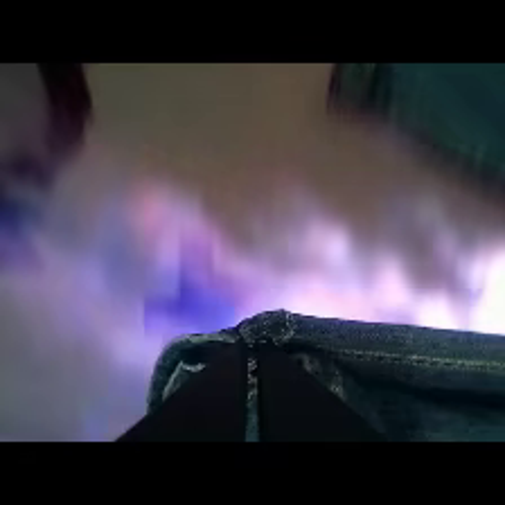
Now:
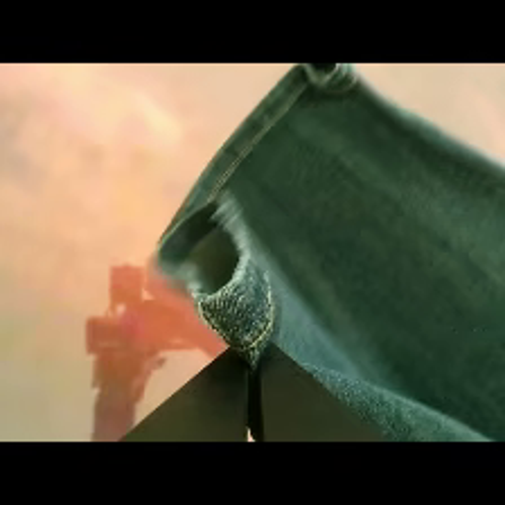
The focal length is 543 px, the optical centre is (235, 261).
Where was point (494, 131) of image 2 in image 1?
out of view
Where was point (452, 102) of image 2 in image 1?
out of view
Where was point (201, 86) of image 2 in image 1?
out of view
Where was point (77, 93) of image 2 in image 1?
out of view
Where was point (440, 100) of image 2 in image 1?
out of view
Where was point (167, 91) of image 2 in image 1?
out of view
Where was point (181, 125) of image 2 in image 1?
out of view
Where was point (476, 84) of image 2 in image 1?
out of view
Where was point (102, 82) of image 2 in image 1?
out of view
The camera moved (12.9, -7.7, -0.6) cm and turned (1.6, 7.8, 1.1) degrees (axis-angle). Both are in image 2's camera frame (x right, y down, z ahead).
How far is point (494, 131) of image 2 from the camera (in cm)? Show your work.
Same point in image 1: out of view, so can't triangulate
Estimated depth: about 44.3 cm
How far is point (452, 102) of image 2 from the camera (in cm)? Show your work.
Same point in image 1: out of view, so can't triangulate
Estimated depth: about 44.0 cm
